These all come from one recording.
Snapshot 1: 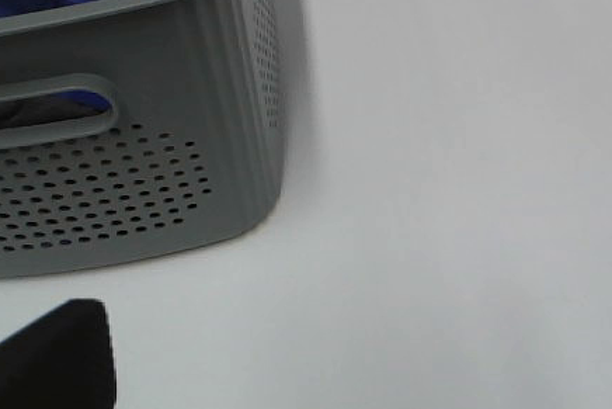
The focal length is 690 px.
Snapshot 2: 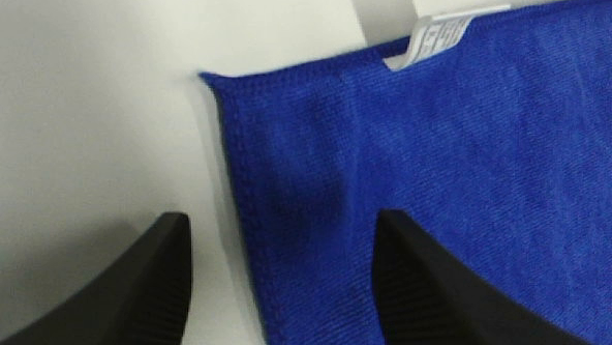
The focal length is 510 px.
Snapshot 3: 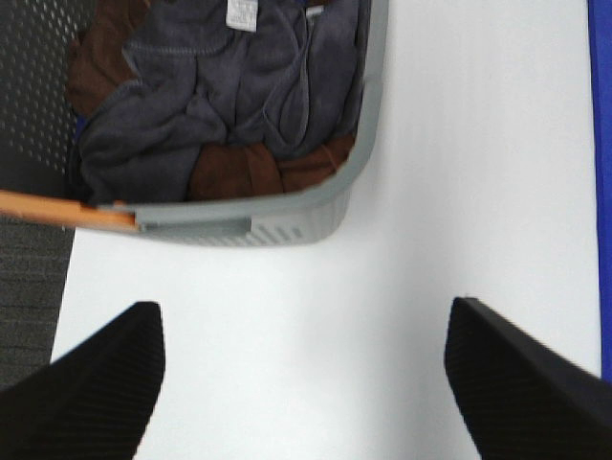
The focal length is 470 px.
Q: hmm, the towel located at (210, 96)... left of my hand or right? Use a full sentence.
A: To reach the towel located at (210, 96), the hand has to go left.
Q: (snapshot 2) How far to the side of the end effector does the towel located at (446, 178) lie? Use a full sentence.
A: For the fingers to line up with the towel located at (446, 178), the hand should shift 5.5 cm to the right.
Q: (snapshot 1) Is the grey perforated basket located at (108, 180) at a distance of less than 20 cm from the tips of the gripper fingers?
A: Nope.
